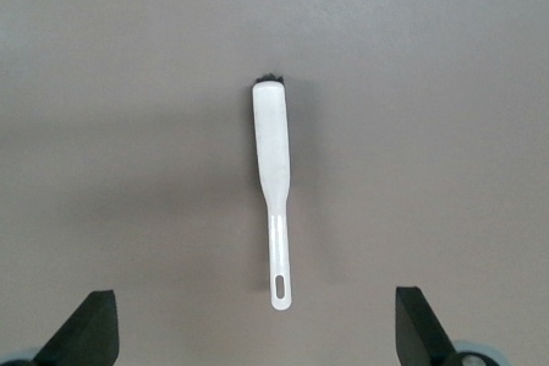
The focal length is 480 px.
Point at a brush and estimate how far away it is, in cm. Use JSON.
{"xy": [274, 160], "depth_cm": 58.2}
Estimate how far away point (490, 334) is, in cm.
67.3
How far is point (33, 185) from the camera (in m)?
0.632
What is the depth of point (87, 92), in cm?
61.0
